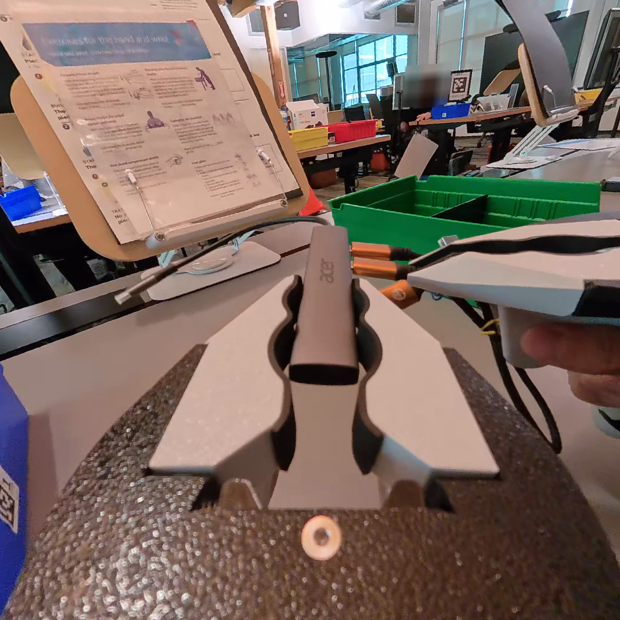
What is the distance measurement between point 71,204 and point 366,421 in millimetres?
459

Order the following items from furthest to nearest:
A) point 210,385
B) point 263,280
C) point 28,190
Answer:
point 28,190 > point 263,280 > point 210,385

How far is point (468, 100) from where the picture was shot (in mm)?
4051

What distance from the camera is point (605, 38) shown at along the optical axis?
1572 mm

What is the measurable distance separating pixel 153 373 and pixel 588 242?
37.2 centimetres

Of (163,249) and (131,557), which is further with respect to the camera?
(163,249)

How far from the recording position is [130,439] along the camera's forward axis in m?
0.070

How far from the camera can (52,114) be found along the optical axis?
0.395 meters

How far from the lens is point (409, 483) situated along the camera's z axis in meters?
0.059

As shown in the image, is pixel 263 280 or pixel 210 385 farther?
pixel 263 280

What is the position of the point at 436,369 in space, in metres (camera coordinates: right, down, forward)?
(0.035, 0.016, 0.086)

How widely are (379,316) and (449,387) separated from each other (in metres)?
0.034

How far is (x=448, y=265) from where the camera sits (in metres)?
0.140

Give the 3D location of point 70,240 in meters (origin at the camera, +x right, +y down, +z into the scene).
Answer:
(-1.113, -0.316, 1.572)

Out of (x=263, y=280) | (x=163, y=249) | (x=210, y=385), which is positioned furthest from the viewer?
(x=263, y=280)

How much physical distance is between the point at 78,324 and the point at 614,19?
2554mm

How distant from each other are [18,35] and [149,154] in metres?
0.170

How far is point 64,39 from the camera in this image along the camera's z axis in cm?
41.2

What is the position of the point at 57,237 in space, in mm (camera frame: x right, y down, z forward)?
(-1140, -322, 1533)

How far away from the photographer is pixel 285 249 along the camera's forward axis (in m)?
0.638

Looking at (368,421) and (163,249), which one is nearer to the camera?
(368,421)

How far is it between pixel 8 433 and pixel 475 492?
0.333 m

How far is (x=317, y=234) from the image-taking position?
179 mm
